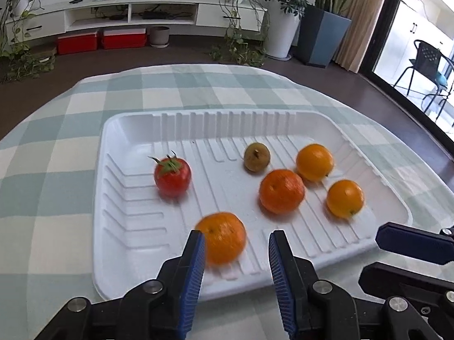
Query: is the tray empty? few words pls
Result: No, it isn't empty.
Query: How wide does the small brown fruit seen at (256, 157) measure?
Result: That'd be about 0.027 meters.
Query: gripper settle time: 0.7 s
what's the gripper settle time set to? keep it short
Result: 0.7 s
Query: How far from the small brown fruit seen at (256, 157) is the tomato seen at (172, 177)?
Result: Just about 0.087 meters.
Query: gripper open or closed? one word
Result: Open
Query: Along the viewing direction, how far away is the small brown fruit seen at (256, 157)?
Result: About 0.248 meters.
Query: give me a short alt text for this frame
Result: Gripper over a tray of fruit
